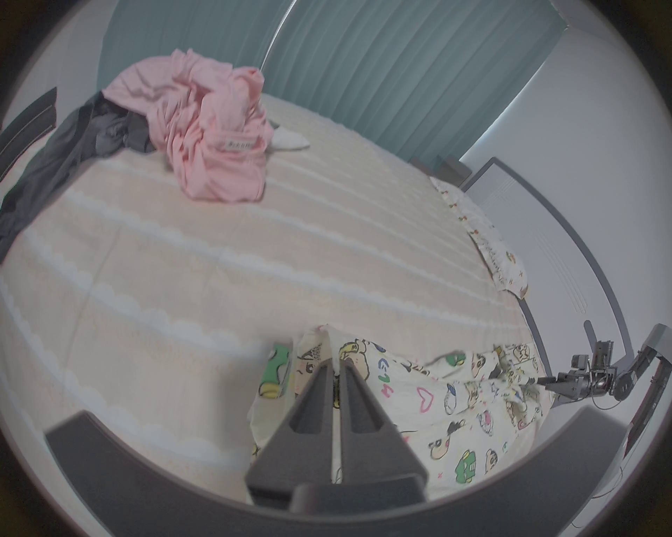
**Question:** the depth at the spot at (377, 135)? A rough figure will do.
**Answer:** The depth is 1.16 m.

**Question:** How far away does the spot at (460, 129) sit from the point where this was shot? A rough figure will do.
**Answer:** The depth is 1.06 m.

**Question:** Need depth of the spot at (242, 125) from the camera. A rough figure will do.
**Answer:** The camera is 0.18 m from the spot at (242, 125).

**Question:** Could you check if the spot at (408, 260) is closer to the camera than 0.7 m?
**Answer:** Yes

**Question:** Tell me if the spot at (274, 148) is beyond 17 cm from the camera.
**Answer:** Yes

